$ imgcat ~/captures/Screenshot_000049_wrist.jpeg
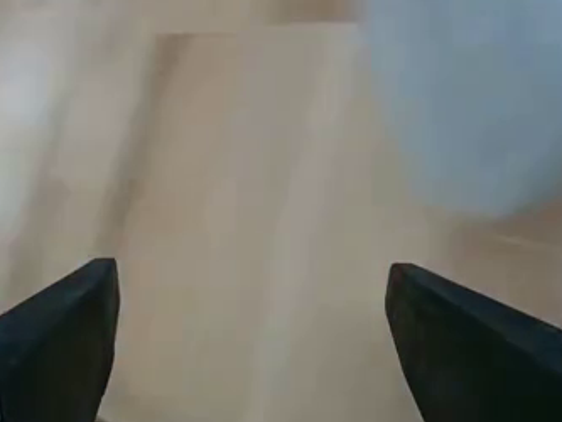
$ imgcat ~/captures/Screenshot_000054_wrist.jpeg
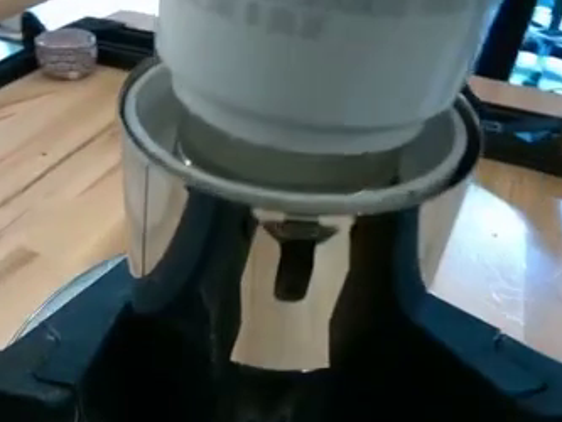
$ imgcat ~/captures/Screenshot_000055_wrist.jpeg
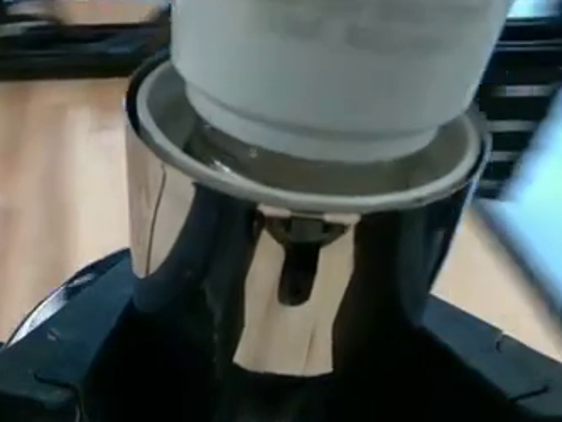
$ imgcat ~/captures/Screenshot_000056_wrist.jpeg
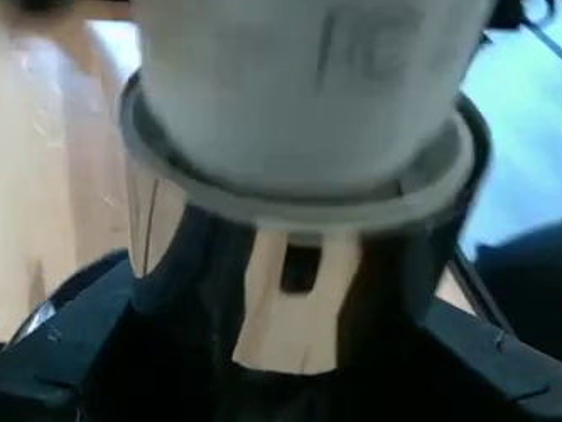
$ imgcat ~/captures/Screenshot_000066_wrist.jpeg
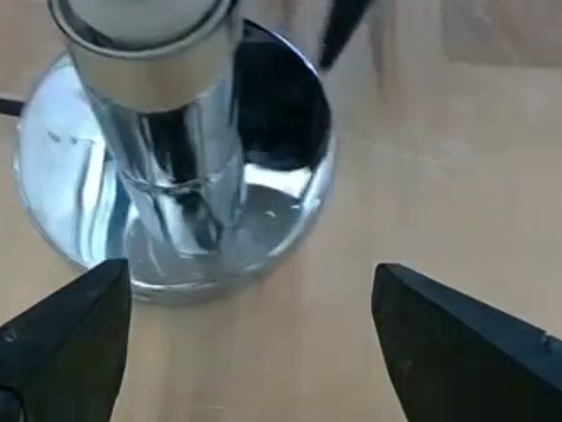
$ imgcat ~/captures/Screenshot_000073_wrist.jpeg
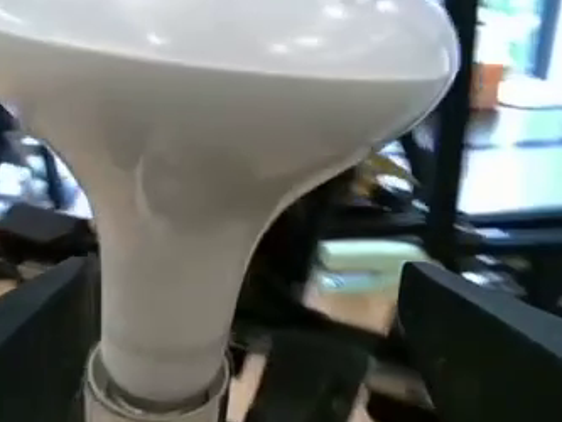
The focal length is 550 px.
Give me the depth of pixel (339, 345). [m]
0.179 m.

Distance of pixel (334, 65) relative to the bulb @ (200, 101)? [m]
0.024 m.

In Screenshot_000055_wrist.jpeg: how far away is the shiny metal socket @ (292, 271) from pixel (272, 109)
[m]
0.019 m.

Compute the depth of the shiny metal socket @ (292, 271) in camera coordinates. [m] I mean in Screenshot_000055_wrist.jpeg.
0.064 m.

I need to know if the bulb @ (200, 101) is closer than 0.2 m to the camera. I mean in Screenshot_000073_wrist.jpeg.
Yes.

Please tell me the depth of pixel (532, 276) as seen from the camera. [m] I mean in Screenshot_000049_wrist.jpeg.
0.155 m.

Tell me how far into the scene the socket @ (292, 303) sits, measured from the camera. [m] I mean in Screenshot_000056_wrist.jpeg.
0.067 m.

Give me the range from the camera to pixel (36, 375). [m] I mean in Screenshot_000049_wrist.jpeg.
0.067 m.

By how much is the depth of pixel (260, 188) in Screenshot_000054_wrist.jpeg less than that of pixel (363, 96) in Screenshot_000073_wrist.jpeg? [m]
0.036 m.

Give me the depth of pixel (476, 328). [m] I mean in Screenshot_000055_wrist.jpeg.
0.081 m.

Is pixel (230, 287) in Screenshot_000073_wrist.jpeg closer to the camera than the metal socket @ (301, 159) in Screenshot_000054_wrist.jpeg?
No.

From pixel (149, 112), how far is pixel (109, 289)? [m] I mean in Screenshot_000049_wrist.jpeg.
0.127 m.

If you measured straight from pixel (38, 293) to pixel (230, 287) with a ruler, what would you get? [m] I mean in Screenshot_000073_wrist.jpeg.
0.049 m.

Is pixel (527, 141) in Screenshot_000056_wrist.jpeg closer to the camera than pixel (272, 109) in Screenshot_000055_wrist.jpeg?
No.

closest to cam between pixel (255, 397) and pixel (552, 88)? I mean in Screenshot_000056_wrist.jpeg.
Pixel (255, 397).

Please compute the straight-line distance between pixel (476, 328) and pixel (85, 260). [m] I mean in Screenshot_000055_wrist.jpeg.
0.296 m.

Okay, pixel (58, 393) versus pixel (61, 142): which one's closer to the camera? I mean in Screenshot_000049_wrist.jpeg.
Pixel (58, 393).

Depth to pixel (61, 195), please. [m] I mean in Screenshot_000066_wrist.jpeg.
0.164 m.

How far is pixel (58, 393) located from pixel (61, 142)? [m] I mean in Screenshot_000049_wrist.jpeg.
0.178 m.

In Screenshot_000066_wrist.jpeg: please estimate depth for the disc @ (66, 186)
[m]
0.165 m.

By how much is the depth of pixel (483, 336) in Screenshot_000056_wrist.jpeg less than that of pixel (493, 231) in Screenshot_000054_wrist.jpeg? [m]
0.380 m.

